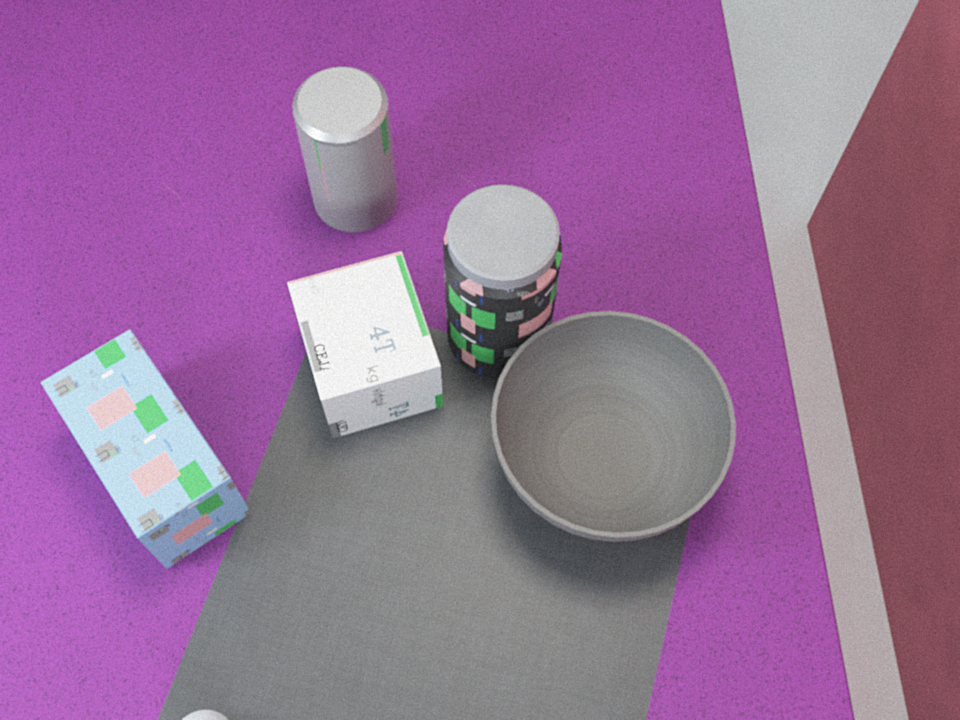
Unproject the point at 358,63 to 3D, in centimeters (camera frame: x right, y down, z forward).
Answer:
(-10.3, -25.0, 93.8)

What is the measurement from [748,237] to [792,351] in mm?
681

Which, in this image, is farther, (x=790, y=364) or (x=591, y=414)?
(x=790, y=364)

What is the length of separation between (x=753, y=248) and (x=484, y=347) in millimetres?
244

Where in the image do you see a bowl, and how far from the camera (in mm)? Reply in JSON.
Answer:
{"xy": [612, 426], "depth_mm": 791}

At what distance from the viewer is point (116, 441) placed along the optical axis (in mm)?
710

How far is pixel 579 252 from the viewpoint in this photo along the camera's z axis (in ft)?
2.817

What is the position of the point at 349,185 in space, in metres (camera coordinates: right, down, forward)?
(-0.094, -0.126, 0.804)

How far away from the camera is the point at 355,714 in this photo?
70.9cm

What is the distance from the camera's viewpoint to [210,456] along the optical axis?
0.706 metres

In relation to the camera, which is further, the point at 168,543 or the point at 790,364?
the point at 790,364

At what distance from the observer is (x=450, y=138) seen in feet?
2.968

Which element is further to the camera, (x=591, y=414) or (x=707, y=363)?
(x=591, y=414)

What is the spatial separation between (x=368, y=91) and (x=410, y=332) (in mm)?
172

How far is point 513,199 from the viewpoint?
704 millimetres

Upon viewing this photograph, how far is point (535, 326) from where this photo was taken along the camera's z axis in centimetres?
74.6

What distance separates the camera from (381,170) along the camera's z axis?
808 millimetres

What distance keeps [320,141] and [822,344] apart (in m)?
0.955

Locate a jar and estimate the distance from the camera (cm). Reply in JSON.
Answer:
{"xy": [499, 275], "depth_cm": 68.0}
